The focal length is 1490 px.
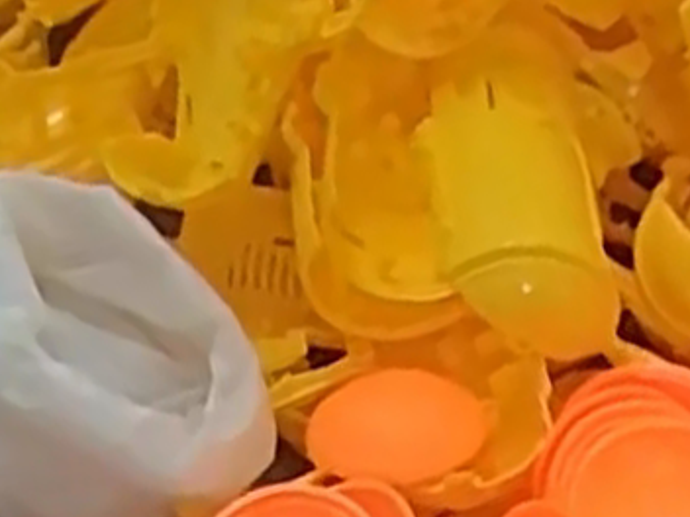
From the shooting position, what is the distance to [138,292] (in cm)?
49.3

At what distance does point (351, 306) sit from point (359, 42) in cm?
9.2

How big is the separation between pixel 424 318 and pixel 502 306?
0.031 m

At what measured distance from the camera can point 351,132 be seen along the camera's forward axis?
497 mm

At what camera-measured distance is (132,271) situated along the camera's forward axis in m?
0.495

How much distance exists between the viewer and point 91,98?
0.553 m

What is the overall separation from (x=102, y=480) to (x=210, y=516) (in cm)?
3.5

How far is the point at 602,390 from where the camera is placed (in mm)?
457

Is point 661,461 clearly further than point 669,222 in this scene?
No

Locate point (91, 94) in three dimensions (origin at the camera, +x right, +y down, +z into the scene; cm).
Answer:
(-9.5, -6.1, 55.3)

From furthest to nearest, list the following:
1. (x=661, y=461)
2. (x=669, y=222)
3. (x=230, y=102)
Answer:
1. (x=230, y=102)
2. (x=669, y=222)
3. (x=661, y=461)

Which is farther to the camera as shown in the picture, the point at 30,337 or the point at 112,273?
the point at 112,273

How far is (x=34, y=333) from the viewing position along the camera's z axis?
0.447 metres

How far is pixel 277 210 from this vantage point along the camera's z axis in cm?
53.5

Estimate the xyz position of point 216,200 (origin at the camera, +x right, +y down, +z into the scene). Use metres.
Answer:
(-0.044, -0.020, 0.511)

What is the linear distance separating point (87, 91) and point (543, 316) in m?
0.198

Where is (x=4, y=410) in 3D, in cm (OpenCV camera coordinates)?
(-10.3, 4.6, 44.7)

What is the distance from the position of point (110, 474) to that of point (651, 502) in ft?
0.507

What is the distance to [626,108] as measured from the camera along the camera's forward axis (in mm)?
579

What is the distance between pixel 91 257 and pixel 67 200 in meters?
0.022

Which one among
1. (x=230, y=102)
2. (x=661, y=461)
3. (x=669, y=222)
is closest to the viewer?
(x=661, y=461)

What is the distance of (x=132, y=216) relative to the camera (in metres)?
0.491

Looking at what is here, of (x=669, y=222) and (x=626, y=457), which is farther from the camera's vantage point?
(x=669, y=222)
